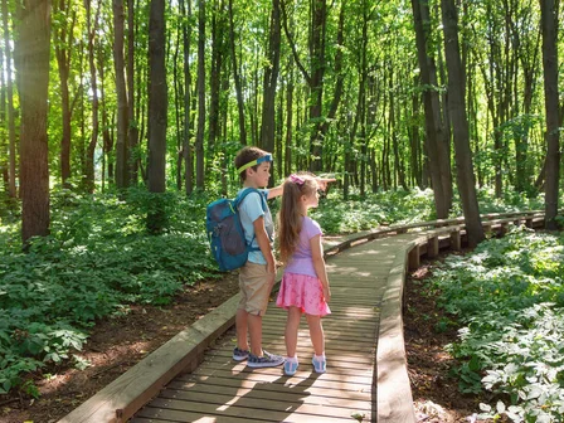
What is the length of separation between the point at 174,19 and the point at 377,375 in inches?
705

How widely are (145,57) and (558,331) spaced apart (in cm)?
2560

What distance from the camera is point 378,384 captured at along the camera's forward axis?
368 cm

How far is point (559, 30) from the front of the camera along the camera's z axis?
22.0 m

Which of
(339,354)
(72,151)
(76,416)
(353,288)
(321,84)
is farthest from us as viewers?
(72,151)

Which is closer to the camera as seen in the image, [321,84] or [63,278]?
[63,278]

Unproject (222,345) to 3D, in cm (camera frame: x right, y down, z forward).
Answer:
(-65, 146, 495)

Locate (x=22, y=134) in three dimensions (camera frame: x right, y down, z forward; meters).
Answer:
(-4.57, -1.36, 7.85)

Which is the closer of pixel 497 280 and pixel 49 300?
pixel 49 300

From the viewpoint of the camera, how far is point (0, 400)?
11.6ft

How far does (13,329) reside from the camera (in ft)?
14.6

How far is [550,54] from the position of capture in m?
13.6

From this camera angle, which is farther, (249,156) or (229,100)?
(229,100)

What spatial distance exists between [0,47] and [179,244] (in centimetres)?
1555

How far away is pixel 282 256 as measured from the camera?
4.16 meters

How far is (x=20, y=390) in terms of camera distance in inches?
146

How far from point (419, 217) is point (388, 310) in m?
13.9

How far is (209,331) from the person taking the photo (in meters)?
4.82

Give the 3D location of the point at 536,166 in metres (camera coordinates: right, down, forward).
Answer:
(14.65, -2.57, 27.06)

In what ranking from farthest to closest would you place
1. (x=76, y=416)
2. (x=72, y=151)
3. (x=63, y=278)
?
(x=72, y=151) → (x=63, y=278) → (x=76, y=416)

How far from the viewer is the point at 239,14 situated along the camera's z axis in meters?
21.3

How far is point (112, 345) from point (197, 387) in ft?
4.88

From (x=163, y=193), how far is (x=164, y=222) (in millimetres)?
699
